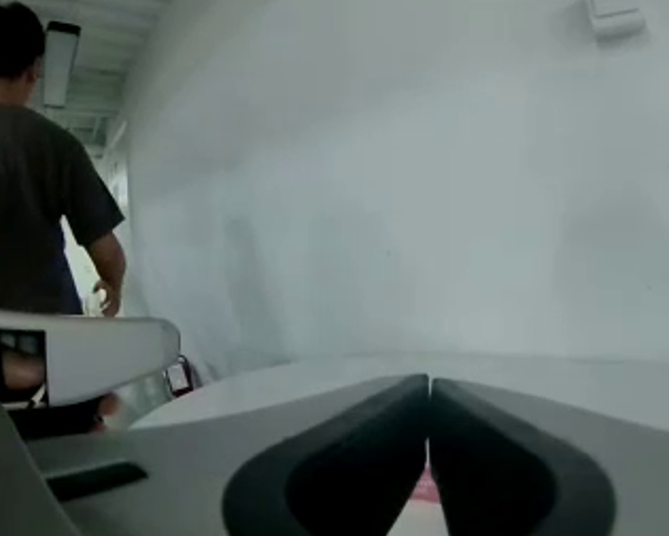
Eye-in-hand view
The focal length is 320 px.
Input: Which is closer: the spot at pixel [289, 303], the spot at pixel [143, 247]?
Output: The spot at pixel [289, 303].
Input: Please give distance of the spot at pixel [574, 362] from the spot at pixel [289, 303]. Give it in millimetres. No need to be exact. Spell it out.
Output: Seven hundred fifty-six millimetres.
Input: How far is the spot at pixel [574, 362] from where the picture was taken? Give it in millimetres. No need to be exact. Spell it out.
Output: Four hundred thirty-four millimetres.
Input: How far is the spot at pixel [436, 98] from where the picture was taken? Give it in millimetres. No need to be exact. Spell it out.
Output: Five hundred twenty-three millimetres.
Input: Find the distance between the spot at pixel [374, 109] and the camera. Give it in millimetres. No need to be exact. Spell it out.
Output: Six hundred thirty-one millimetres.
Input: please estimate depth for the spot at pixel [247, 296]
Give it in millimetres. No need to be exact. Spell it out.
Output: One thousand one hundred fifty-seven millimetres.
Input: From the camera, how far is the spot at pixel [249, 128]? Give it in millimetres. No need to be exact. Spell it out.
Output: Nine hundred eighty-seven millimetres.
